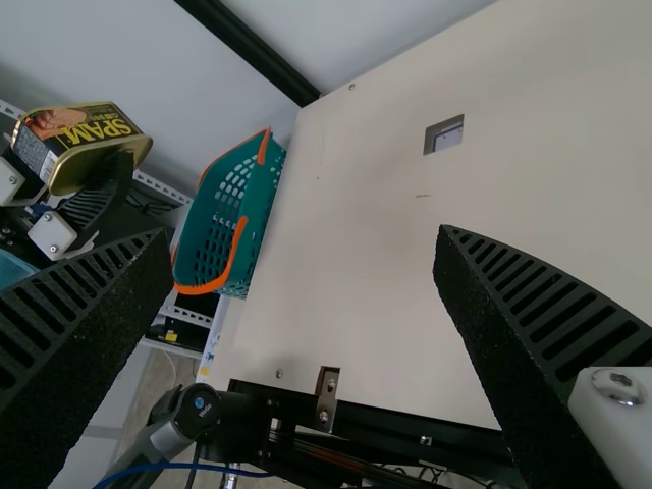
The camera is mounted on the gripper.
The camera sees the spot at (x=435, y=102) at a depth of 61.3 cm.
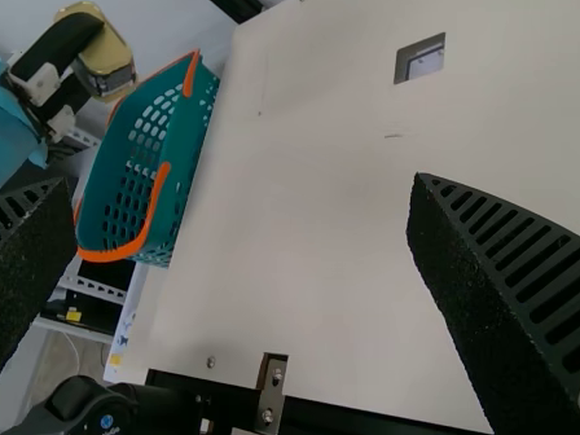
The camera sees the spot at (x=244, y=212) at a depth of 69.0 cm.
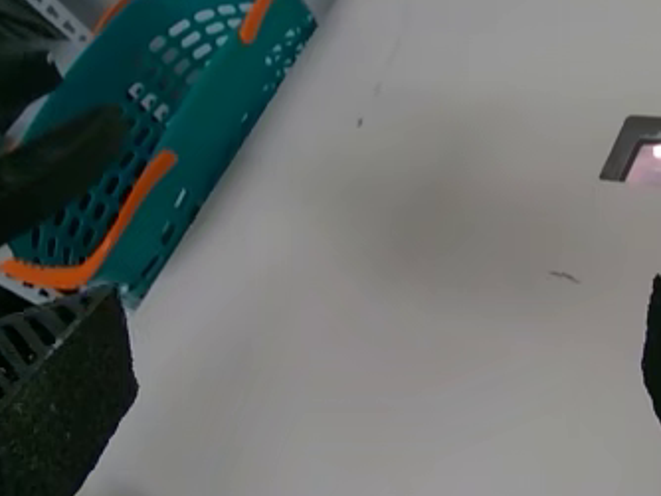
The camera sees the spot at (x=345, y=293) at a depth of 55.6 cm.
